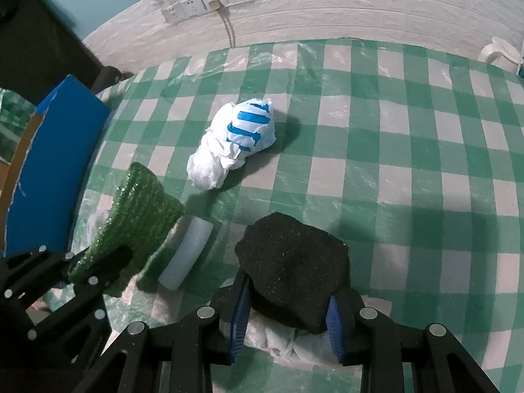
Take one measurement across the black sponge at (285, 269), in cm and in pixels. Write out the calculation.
True size ≈ 5.0 cm
Edges: (235, 246), (336, 292)
Size in the image = √((336 - 235)² + (292 - 246)²) = 111 px
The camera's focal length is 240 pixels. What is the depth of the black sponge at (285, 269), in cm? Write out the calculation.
Depth = focal length · true size / size in the image = 240 · 5.0 / 111 = 10.8 cm
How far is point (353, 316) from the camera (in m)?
0.077
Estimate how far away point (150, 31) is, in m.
0.616
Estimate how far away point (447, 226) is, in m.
0.165
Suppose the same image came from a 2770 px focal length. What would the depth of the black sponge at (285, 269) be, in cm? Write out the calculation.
Depth = focal length · true size / size in the image = 2770 · 5.0 / 111 = 124.8 cm
